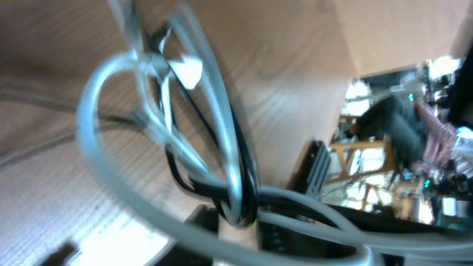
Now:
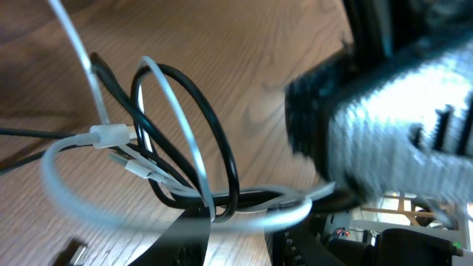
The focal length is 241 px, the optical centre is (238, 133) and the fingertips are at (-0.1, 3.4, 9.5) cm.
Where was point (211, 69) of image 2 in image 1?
[214, 47]
